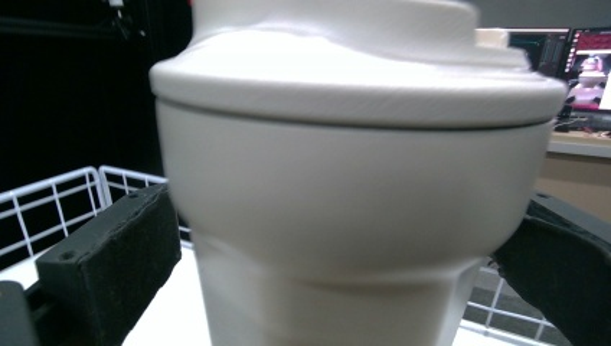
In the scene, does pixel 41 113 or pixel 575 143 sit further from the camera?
pixel 575 143

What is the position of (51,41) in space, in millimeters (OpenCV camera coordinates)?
(-751, -390, 921)

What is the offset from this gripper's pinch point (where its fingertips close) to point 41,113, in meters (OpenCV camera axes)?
(-0.798, -0.184, 0.817)

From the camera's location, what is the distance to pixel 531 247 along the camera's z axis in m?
0.074

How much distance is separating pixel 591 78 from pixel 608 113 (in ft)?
0.588

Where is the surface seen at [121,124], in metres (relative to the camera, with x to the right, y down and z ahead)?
(-0.691, -0.181, 1.175)

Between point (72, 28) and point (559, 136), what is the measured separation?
1.760 meters

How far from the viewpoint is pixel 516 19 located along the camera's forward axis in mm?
1507

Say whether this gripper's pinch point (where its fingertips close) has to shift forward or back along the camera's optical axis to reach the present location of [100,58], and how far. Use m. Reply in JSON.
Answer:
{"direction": "forward", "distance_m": 0.946}

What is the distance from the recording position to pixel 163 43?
3.504 ft

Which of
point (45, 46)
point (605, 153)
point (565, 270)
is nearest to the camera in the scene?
point (565, 270)

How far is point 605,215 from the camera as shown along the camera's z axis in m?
1.237

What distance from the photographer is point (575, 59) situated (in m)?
1.446

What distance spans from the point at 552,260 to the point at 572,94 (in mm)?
1906

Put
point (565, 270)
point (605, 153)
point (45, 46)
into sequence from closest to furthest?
point (565, 270) < point (45, 46) < point (605, 153)

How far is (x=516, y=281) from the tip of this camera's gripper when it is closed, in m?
0.060

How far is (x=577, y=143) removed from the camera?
1.175m

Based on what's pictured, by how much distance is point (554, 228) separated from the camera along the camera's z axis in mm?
69

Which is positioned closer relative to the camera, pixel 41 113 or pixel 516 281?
pixel 516 281

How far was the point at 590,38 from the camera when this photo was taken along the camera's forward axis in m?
1.406

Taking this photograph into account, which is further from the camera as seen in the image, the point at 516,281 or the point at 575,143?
the point at 575,143

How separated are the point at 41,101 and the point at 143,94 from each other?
0.303 meters

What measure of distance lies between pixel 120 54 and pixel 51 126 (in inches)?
13.58

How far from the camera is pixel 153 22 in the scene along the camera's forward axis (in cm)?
103.0

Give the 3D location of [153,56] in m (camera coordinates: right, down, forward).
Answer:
(-0.516, -0.394, 1.062)

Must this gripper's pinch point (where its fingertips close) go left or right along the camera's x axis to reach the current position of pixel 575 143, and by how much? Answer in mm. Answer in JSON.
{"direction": "right", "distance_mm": 1017}

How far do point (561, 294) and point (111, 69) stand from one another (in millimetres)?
1331
